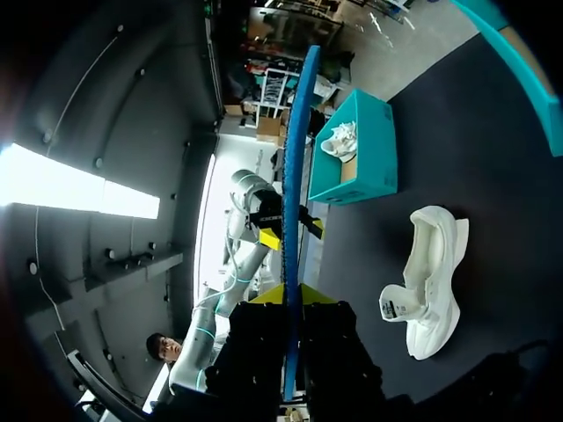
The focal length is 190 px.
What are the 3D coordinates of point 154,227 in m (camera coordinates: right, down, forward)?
(-3.124, 0.242, 3.288)

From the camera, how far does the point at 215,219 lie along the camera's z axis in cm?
452.8

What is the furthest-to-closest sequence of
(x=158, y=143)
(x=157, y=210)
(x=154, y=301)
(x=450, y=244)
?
(x=154, y=301) > (x=158, y=143) > (x=157, y=210) > (x=450, y=244)

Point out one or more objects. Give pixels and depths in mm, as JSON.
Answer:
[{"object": "shoe", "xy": [428, 280], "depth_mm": 199}, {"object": "insole", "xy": [296, 158], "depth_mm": 75}]

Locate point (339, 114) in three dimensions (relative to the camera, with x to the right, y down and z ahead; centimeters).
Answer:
(16.3, -35.9, 56.8)

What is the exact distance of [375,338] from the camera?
0.399 m

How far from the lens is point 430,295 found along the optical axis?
19.6cm

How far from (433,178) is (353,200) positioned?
34.0cm

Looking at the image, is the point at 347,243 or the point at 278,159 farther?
the point at 278,159

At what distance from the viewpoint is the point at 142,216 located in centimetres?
163.8

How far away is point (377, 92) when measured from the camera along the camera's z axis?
1.687 m

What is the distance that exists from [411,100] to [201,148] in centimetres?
524.8

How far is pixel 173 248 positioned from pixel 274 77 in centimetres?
473.1

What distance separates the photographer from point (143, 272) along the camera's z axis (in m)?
2.319

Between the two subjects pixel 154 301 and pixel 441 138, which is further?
pixel 154 301

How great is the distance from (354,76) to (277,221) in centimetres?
311.3

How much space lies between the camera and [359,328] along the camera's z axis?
485mm

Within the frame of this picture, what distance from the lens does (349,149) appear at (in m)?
0.614
